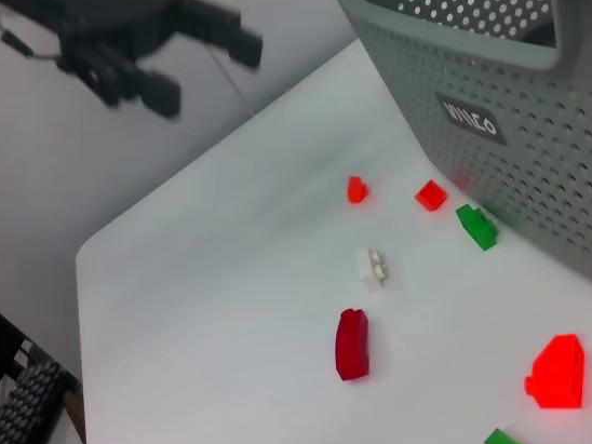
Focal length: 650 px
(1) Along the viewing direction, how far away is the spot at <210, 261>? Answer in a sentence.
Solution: The spot at <210, 261> has a depth from the camera of 0.585 m.
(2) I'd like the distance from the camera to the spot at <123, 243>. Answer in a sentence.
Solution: The distance from the camera to the spot at <123, 243> is 0.716 m.
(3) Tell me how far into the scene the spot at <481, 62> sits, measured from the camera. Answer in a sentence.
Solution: From the viewpoint of this photo, the spot at <481, 62> is 0.272 m away.
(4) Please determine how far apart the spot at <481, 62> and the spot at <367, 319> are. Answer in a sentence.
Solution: The spot at <367, 319> lies at a distance from the spot at <481, 62> of about 0.199 m.
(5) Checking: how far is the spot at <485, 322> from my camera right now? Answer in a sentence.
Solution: From the look of it, the spot at <485, 322> is 0.367 m from the camera.
